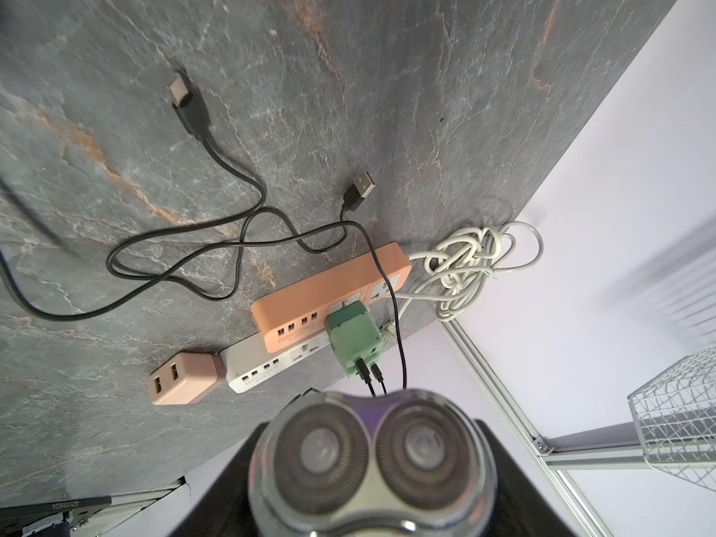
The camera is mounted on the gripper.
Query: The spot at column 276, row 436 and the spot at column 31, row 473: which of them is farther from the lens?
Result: The spot at column 31, row 473.
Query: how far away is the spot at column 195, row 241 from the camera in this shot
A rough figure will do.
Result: 18cm.
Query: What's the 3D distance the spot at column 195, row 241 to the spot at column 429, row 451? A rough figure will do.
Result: 17cm.
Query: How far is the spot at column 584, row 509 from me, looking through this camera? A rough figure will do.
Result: 68cm.
